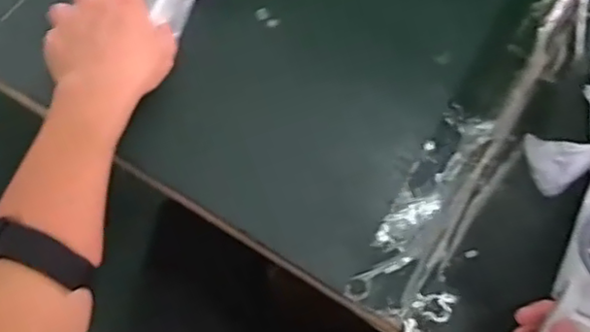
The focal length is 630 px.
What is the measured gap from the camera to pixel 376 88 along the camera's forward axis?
675mm

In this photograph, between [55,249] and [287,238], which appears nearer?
[55,249]

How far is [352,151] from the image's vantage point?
708 mm

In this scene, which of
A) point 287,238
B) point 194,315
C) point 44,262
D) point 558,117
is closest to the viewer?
point 44,262

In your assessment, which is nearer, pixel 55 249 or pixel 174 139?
pixel 55 249

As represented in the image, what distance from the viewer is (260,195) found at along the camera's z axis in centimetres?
74.7

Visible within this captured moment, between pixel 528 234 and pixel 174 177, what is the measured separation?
396mm

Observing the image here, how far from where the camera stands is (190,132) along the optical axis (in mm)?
736

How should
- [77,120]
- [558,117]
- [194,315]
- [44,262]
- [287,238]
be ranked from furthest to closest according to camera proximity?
1. [287,238]
2. [194,315]
3. [558,117]
4. [77,120]
5. [44,262]

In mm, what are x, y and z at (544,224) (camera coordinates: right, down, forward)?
(193, 46, 525)

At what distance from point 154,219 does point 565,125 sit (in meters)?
0.414

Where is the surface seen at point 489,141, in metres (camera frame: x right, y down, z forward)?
(0.160, -0.021, 0.552)

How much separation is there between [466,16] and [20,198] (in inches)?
16.86

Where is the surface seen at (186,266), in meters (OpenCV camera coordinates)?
(-0.120, 0.111, 0.688)

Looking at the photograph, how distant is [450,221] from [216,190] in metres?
0.317

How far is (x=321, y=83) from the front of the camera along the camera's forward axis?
2.289 ft

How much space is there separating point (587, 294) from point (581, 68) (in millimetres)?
229

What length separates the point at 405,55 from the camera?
25.51 inches

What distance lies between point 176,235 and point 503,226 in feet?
1.116

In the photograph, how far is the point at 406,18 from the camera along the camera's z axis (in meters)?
0.633

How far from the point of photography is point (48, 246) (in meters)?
0.364

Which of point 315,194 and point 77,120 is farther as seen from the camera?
point 315,194

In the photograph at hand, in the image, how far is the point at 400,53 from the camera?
0.649 meters
